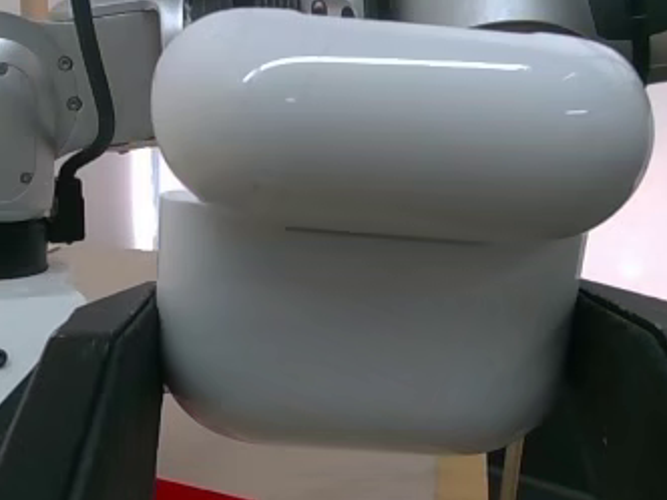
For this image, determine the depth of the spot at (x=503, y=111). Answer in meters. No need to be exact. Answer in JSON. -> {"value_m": 0.08}
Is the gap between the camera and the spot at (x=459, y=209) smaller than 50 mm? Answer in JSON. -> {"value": false}
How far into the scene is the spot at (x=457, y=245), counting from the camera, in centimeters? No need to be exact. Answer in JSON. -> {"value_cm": 9}
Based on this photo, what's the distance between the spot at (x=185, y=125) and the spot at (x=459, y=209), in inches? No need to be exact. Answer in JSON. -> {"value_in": 1}
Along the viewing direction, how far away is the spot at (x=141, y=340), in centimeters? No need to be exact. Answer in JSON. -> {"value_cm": 9}
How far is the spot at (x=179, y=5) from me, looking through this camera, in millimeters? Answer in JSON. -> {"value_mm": 286}
